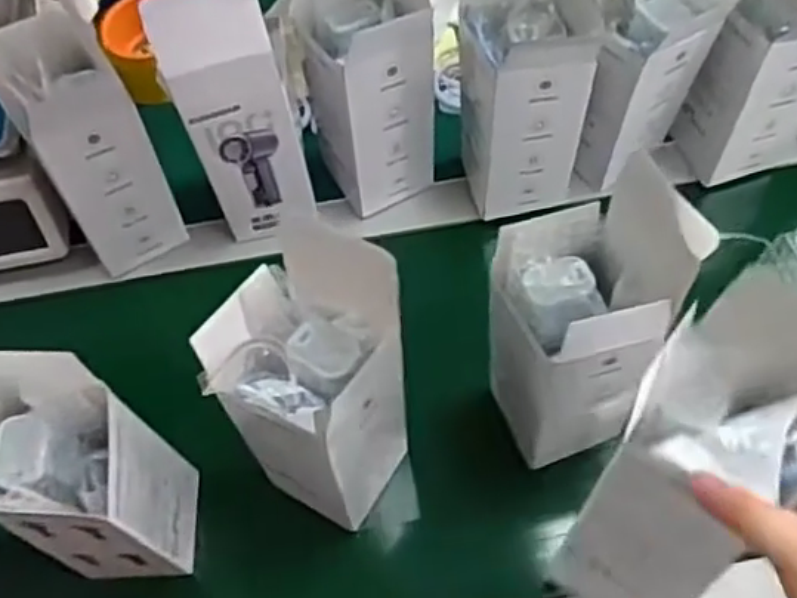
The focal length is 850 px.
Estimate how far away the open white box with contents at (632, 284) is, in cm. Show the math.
Edges: (651, 155), (508, 428)
Actual size ≈ 18.3 cm
Apparent size = sqrt((651 - 508)^2 + (428 - 155)^2) = 308 px
Depth = focal length * actual size / apparent size = 850 * 18.3 / 308 = 50.5 cm
